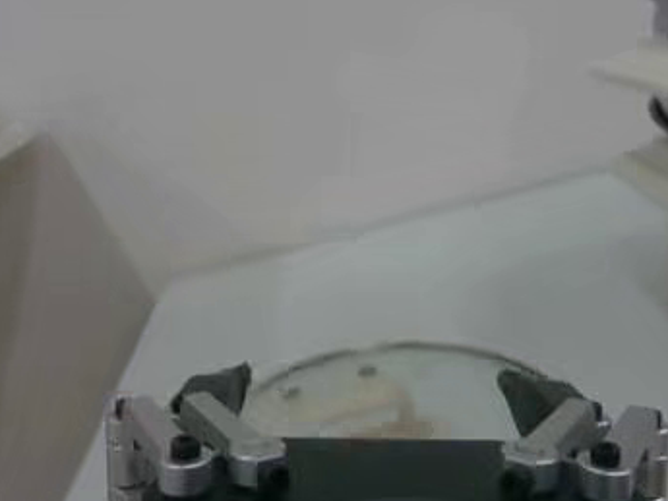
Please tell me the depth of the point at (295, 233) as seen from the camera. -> It's roughly 69.5 centimeters from the lens.
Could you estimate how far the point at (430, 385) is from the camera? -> Depth: 42.7 centimeters.
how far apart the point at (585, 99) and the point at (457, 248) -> About 21.4 centimeters apart.
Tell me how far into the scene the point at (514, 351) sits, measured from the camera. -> It's 44.3 centimeters away.
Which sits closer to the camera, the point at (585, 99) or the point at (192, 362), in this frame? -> The point at (192, 362) is closest.
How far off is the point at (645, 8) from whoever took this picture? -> Depth: 60.4 centimeters.
